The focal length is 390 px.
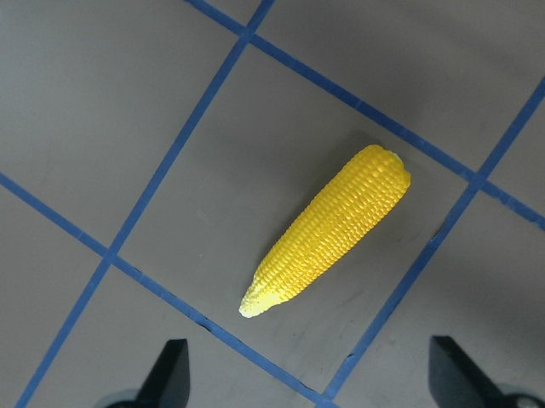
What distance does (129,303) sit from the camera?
1.209 ft

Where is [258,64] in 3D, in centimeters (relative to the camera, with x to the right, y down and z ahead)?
(-1.6, -12.3, 34.8)

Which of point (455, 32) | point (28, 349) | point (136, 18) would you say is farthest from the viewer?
point (28, 349)

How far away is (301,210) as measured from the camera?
1.150ft

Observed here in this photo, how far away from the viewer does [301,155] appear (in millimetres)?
348

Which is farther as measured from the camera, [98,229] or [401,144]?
[98,229]

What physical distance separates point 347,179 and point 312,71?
10.7 centimetres

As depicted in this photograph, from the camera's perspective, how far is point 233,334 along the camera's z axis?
0.361m

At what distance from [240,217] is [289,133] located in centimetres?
8.7

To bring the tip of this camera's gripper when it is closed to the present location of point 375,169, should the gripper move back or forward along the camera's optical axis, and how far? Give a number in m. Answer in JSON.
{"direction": "forward", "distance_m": 0.138}

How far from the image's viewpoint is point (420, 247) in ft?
1.120

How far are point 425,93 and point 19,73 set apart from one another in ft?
1.224

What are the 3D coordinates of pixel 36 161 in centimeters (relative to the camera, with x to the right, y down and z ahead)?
(-22.7, -4.0, 37.2)

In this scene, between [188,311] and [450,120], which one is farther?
[188,311]

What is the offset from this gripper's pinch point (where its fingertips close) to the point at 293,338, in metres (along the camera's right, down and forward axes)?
(0.004, 0.064, 0.195)

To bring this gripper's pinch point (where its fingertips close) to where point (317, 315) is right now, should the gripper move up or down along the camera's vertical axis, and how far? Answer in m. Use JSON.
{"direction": "down", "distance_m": 0.042}

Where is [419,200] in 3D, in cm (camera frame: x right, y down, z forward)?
(12.4, -0.3, 34.0)

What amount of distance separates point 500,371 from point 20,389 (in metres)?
0.448

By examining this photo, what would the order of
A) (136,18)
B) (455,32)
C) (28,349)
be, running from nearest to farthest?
(455,32) → (136,18) → (28,349)

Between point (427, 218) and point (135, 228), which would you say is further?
point (135, 228)

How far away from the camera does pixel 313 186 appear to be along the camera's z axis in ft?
1.143

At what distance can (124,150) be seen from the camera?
1.191 feet

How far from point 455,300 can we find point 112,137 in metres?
0.339

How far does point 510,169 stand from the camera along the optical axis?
0.332m

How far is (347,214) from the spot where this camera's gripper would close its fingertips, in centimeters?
15.6

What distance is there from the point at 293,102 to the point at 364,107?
0.204 ft

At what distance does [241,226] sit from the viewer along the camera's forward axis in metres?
0.356
